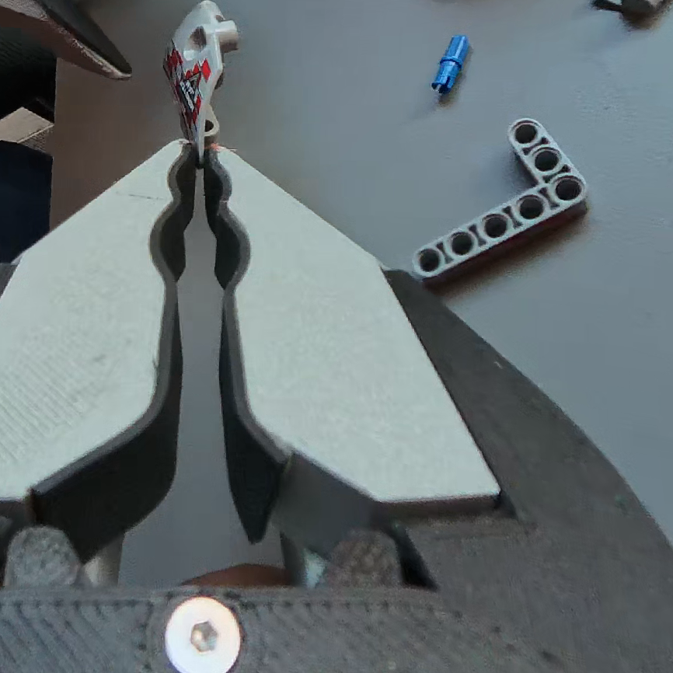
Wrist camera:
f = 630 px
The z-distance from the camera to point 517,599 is 6.7 cm.
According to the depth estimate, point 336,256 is 10.0 cm from the camera.
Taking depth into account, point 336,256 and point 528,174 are 7.3 cm apart.
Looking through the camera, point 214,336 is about 18.0 cm away.
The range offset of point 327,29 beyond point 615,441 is 3.8 cm.
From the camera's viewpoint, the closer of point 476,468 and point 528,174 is point 476,468.
